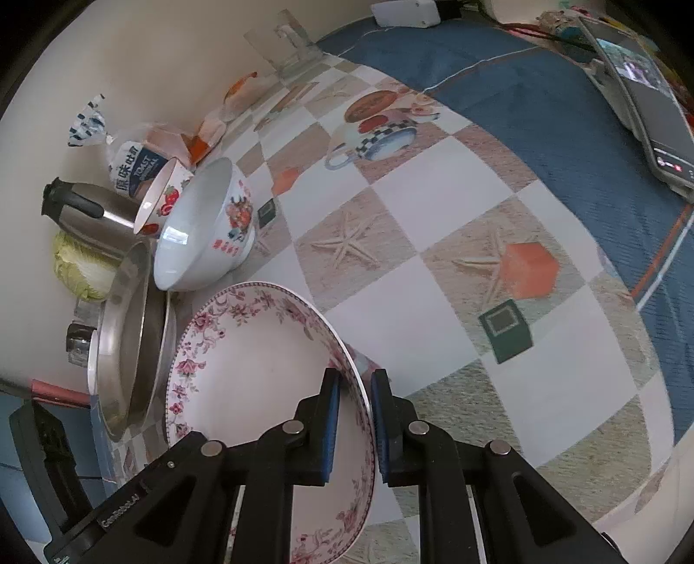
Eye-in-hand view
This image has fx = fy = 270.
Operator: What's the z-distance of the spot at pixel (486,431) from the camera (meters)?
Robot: I'd estimate 0.098 meters.
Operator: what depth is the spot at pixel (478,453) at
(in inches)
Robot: Estimated at 2.7 inches.
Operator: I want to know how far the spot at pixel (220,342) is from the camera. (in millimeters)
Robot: The depth is 173 millimeters.
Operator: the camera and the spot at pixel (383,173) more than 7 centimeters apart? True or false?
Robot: true
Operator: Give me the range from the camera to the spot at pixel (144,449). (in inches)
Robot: That's 9.4 inches.
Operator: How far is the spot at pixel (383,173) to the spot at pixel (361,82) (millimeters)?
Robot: My estimate is 149 millimeters.
